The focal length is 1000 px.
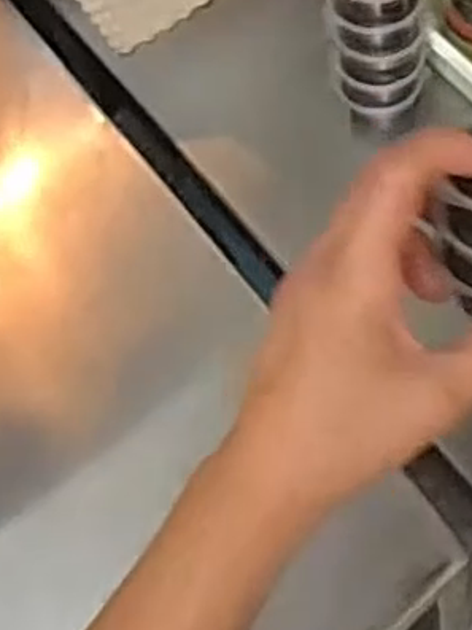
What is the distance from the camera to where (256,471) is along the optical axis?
1.101ft

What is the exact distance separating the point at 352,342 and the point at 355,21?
243 millimetres

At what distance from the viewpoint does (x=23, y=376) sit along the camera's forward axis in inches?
22.05

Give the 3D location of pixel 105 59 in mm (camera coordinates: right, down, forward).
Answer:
(-84, -163, 640)

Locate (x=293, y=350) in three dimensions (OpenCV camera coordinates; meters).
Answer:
(0.019, 0.011, 0.336)

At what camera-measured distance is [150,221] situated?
0.575 metres

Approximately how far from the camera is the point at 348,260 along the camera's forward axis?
1.058 ft

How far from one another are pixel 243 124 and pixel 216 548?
52.3 cm

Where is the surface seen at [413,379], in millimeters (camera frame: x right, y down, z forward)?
(58, 21, 328)

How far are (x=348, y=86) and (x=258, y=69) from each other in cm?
24.9

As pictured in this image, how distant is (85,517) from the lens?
1.751 feet

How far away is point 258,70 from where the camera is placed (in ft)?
2.609

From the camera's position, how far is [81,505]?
0.535 m

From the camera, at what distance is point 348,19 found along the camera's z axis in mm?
506

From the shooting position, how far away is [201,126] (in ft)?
2.604
